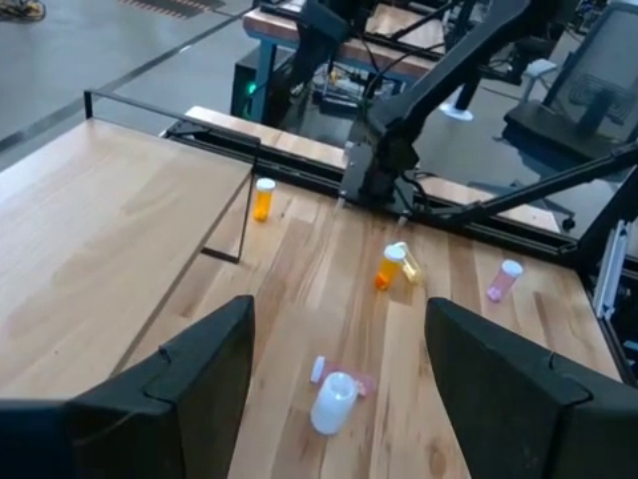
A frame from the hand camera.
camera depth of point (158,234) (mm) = 360
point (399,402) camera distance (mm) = 458
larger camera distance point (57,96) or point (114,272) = point (57,96)
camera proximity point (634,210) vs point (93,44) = point (634,210)
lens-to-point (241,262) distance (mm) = 568
